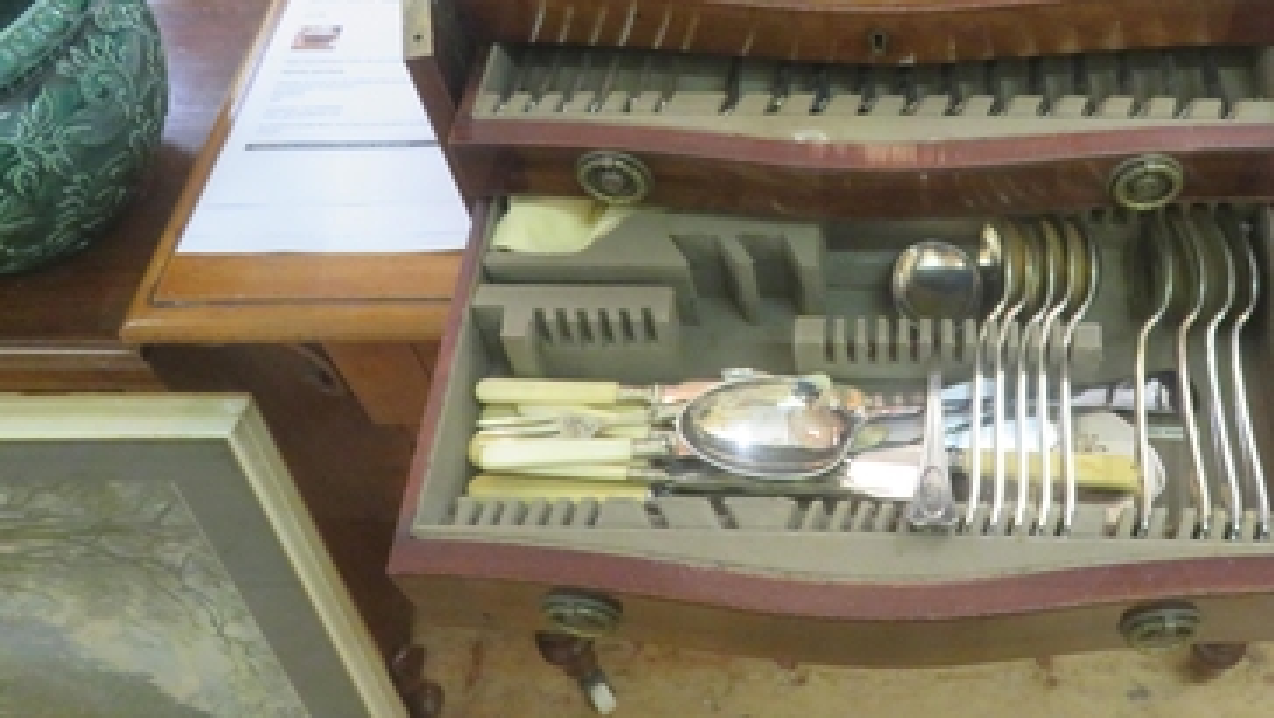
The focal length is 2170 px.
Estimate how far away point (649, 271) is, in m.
1.115
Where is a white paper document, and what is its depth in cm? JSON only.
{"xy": [337, 110], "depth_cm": 128.5}
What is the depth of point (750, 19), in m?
1.087
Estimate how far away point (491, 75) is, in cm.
110.9
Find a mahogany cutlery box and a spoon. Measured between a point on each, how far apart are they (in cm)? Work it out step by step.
Mahogany cutlery box: at (887, 89), depth: about 112.2 cm
Spoon: at (771, 425), depth: about 107.9 cm
Offset in the image plane: about 17.8 cm
Depth offset = 112.2 - 107.9 = 4.3 cm
Distance = sqrt(offset in the image plane^2 + depth offset^2) = sqrt(17.8^2 + 4.3^2) = 18.3 cm
